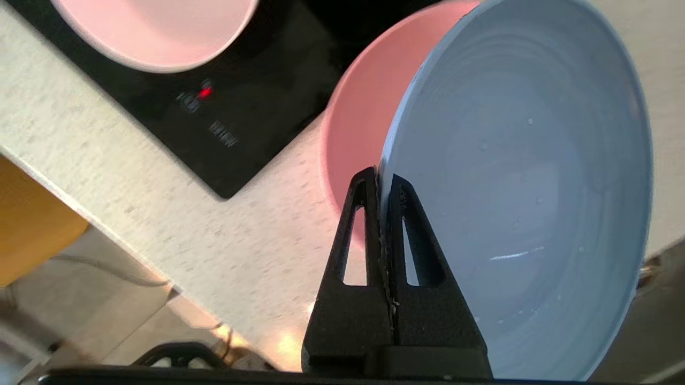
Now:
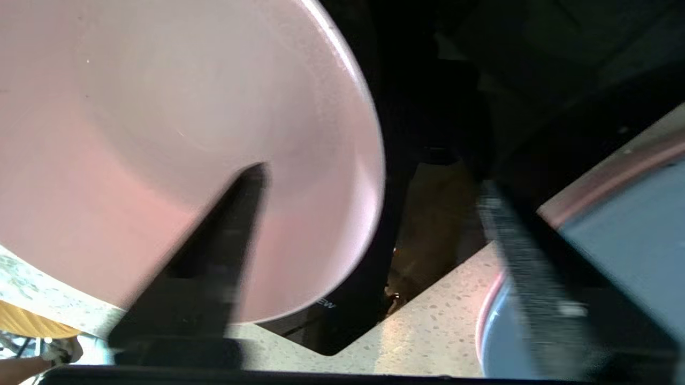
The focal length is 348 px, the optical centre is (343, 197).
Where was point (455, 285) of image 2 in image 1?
[306, 143]
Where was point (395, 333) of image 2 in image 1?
[265, 192]
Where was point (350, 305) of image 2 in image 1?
[235, 156]
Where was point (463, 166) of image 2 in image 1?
[308, 42]
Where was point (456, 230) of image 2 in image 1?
[305, 91]
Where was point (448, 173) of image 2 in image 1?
[300, 46]
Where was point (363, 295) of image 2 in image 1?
[245, 147]
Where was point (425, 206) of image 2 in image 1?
[287, 70]
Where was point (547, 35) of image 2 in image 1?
out of view
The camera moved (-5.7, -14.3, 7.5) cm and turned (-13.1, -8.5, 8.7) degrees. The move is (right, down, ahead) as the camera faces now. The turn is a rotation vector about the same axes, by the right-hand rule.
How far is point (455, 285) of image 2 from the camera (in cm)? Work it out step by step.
Match in image 1: (306, 143)
Lens distortion: small
Without the rotation = (306, 143) rotated by (13.1, 8.5, -8.7) degrees = (343, 61)
Shift in y = 61 − 285 = -224 px
Pixels from centre = 61 − 197 = -136 px
Depth = (focal length × move down − pixels from centre × move ahead) ÷ shift = (348 × (-14.3) − (-136) × 7.5) ÷ (-224) = (-4976.4 − (-1020)) ÷ (-224) = -3956.4 ÷ (-224) = 17.7 cm
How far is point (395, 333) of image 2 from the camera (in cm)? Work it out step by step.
Match in image 1: (265, 192)
Lens distortion: small
Without the rotation = (265, 192) rotated by (13.1, 8.5, -8.7) degrees = (311, 120)
Shift in y = 120 − 333 = -213 px
Pixels from centre = 120 − 197 = -77 px
Depth = (focal length × move down − pixels from centre × move ahead) ÷ shift = (348 × (-14.3) − (-77) × 7.5) ÷ (-213) = (-4976.4 − (-577.5)) ÷ (-213) = -4398.9 ÷ (-213) = 20.7 cm
